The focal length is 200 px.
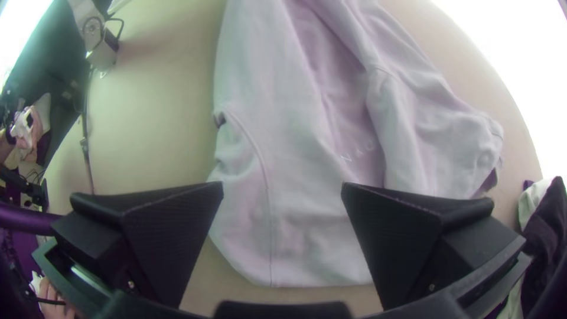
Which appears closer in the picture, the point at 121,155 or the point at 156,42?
the point at 121,155

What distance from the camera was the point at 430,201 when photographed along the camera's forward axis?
54 millimetres

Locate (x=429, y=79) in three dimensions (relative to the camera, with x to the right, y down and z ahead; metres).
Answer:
(0.179, -0.069, 0.196)

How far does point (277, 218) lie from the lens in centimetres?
15.6

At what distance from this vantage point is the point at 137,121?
23.5 centimetres

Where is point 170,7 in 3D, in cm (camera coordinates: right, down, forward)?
(-24.3, -27.4, 32.2)

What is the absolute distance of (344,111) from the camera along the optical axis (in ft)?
0.692

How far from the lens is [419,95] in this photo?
198mm

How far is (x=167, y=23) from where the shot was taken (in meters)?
0.301

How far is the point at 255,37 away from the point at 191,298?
293 mm

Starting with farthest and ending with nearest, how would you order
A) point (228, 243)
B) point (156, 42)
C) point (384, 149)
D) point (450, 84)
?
1. point (156, 42)
2. point (450, 84)
3. point (384, 149)
4. point (228, 243)

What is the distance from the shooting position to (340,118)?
0.684ft

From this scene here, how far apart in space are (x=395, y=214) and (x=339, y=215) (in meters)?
0.101

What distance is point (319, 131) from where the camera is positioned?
0.160 meters

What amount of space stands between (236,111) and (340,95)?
0.116m

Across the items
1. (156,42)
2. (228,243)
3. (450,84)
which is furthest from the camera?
(156,42)

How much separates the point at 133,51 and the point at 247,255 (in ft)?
1.301

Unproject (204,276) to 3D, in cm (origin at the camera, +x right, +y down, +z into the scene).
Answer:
(-8.7, 15.3, 16.8)

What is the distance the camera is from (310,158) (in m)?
0.161

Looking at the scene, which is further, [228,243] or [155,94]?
[155,94]

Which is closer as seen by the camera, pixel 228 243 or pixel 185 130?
pixel 228 243

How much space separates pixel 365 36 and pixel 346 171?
165mm

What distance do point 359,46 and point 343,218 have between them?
184 mm
